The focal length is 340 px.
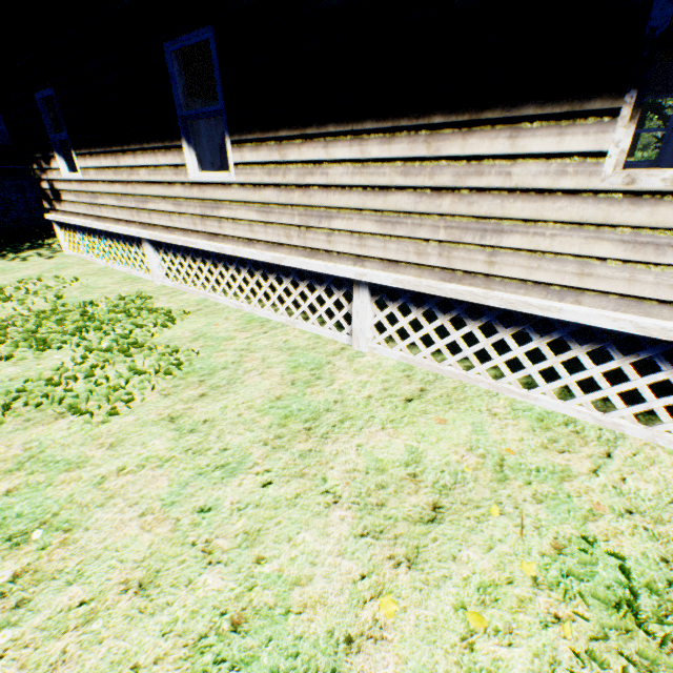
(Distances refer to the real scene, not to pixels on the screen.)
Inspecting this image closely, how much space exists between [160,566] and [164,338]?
3.35 m

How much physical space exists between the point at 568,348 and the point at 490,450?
2373mm

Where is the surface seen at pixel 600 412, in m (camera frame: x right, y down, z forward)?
(2.40, 0.69, 3.05)

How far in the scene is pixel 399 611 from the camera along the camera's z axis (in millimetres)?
1812

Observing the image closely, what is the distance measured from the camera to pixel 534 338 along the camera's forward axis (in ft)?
10.2

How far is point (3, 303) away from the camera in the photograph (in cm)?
615

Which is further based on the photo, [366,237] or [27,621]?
[366,237]

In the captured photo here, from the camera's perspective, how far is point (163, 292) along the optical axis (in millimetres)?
6500

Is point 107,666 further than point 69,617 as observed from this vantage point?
No

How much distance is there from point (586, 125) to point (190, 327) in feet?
16.3

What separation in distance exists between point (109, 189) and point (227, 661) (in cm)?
780

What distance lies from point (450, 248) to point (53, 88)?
27.1ft

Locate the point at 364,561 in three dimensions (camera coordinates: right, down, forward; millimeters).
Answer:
(169, 1364, 2045)

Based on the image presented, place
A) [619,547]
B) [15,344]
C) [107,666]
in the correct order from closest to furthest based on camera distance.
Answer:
1. [107,666]
2. [619,547]
3. [15,344]

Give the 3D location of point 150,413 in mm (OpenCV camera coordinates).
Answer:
(-1826, 760, 3311)

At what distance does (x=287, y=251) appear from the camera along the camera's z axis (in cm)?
443

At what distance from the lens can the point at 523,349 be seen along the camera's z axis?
10.5 ft

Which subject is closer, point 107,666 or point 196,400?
point 107,666

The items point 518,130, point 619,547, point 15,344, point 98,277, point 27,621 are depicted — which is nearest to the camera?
point 27,621

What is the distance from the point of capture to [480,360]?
4082mm

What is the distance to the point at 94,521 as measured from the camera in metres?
2.31

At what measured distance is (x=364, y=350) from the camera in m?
4.29

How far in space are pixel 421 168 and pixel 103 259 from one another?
849 cm
